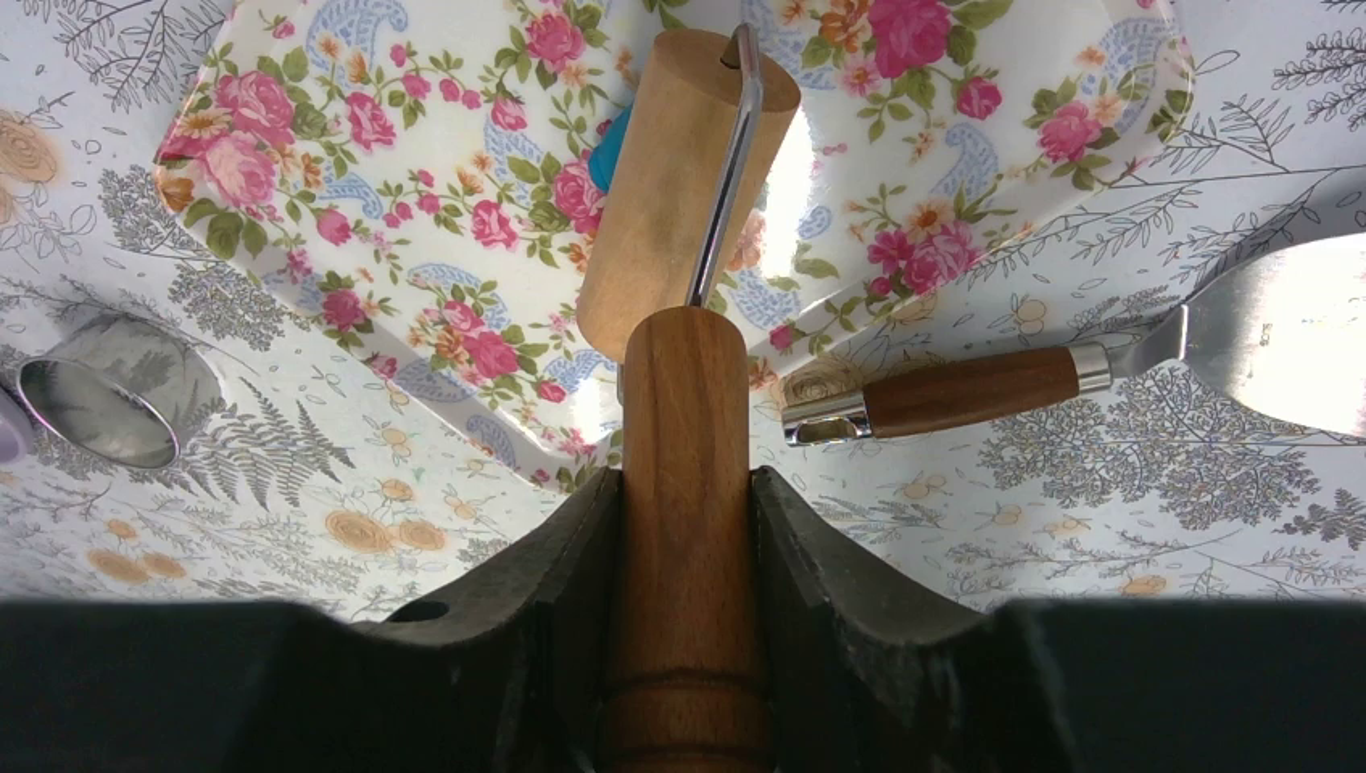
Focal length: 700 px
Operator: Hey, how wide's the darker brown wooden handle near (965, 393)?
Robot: Approx. 24 mm
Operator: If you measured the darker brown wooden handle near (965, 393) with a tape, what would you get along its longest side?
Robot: Approx. 77 mm
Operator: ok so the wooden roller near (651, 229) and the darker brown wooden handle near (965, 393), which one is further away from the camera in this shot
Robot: The darker brown wooden handle
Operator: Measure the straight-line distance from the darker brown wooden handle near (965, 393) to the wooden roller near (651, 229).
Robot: Approx. 148 mm
